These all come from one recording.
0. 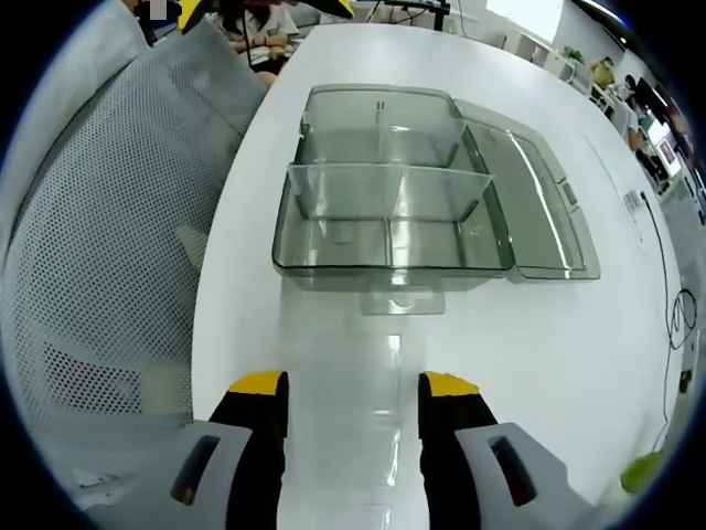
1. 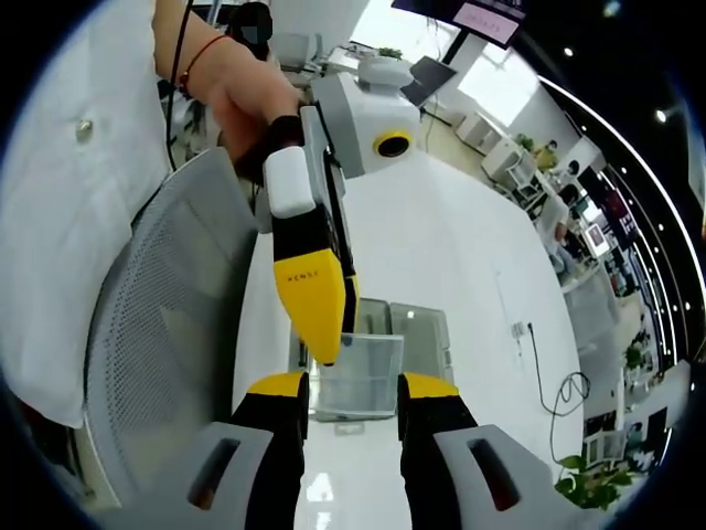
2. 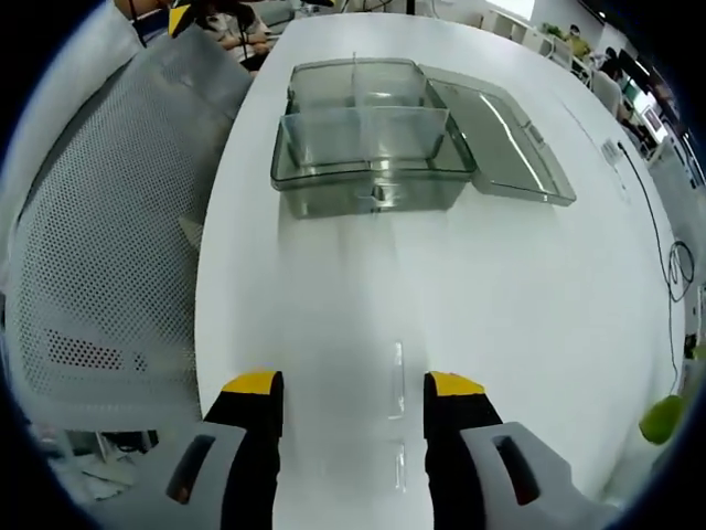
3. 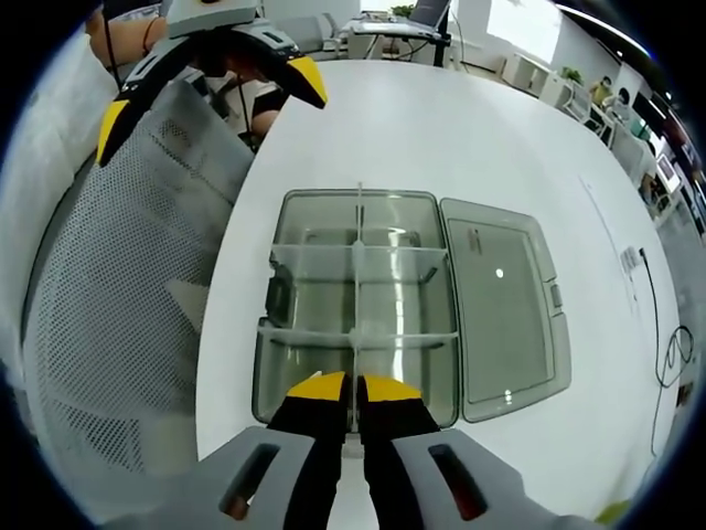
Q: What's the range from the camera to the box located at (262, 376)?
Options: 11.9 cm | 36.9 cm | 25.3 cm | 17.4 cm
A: 11.9 cm
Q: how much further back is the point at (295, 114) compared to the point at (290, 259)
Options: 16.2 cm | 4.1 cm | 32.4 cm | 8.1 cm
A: 16.2 cm
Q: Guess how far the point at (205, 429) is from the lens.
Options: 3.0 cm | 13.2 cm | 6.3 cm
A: 13.2 cm
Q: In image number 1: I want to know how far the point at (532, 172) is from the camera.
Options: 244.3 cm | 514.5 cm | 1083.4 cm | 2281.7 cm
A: 244.3 cm
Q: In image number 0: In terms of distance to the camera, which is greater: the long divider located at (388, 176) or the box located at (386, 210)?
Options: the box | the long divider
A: the box
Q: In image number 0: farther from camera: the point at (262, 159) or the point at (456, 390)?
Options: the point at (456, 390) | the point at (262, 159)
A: the point at (262, 159)
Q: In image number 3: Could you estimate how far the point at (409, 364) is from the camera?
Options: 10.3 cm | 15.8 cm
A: 15.8 cm
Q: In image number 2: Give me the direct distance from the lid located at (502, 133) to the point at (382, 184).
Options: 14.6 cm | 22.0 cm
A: 14.6 cm
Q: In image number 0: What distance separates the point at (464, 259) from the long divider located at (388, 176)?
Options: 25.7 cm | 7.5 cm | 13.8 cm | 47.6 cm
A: 7.5 cm
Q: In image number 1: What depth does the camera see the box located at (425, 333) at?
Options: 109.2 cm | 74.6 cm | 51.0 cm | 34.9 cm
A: 34.9 cm
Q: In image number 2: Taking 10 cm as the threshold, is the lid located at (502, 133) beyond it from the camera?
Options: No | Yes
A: Yes
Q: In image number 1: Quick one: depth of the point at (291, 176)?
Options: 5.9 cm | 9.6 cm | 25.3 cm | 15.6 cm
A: 9.6 cm
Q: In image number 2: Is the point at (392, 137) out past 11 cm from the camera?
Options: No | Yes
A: Yes
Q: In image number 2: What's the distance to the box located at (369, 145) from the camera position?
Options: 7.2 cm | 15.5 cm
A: 15.5 cm
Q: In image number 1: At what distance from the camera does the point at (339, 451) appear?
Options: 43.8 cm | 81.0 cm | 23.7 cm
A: 23.7 cm
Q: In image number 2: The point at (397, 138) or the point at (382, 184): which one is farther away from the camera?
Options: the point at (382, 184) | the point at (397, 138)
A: the point at (397, 138)
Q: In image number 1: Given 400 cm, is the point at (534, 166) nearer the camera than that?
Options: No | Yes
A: Yes
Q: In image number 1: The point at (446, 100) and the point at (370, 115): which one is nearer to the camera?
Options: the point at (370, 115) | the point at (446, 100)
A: the point at (370, 115)
